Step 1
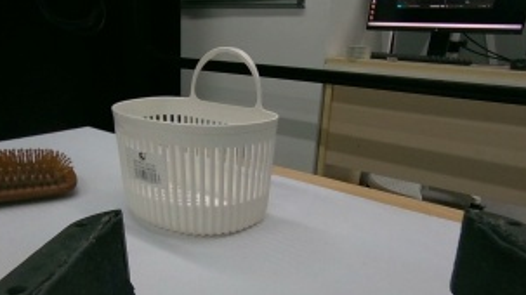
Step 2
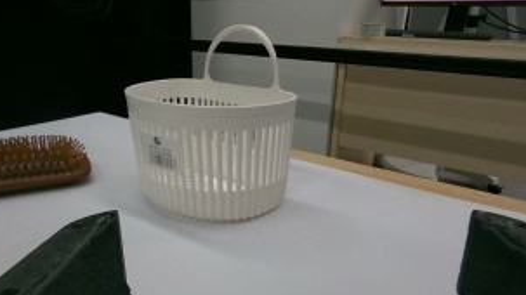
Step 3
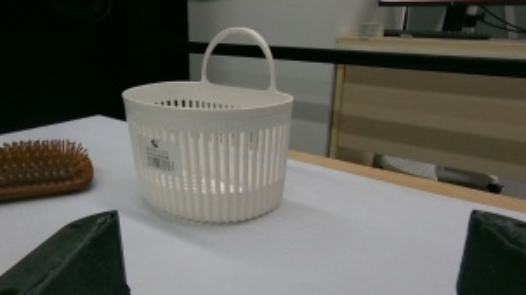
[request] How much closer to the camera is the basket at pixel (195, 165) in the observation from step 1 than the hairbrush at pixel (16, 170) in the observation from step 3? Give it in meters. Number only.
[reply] 0.074
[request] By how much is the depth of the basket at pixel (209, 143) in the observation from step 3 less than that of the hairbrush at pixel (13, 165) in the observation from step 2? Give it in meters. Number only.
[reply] 0.086
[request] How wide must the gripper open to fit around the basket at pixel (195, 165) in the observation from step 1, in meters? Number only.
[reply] 0.138
